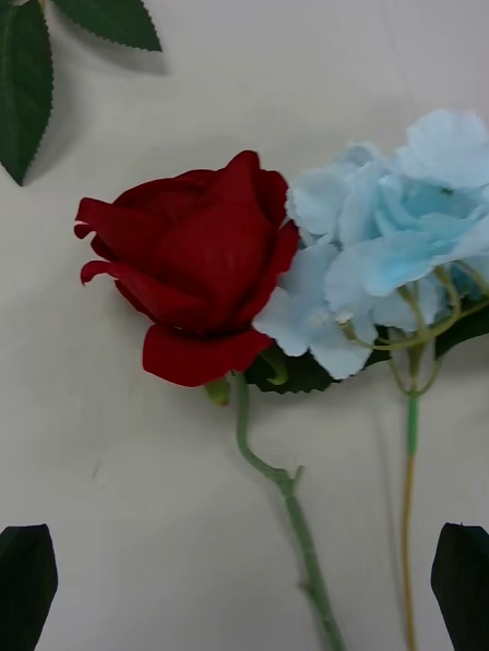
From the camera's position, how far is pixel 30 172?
0.624 ft

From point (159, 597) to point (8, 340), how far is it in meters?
0.132

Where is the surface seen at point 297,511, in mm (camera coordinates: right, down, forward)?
(26, 91, 206)

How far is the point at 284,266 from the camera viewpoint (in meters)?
0.148

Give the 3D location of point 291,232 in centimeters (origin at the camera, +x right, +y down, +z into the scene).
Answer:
(1.7, -3.4, 15.5)

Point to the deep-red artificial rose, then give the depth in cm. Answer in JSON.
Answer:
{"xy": [195, 273], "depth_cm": 14.2}

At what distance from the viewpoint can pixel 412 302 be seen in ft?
0.527

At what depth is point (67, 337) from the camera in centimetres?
18.9

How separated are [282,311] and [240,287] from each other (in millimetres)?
17

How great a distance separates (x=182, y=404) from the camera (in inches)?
7.82

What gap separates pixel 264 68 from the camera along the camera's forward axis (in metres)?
0.220

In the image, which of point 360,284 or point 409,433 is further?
point 409,433

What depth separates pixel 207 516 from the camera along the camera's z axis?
0.648ft

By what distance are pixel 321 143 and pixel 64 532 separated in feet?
0.734

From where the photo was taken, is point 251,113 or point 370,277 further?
point 251,113

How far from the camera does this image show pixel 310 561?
20.7 centimetres

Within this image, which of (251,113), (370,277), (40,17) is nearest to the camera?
(370,277)

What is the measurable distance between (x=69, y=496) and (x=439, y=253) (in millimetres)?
177
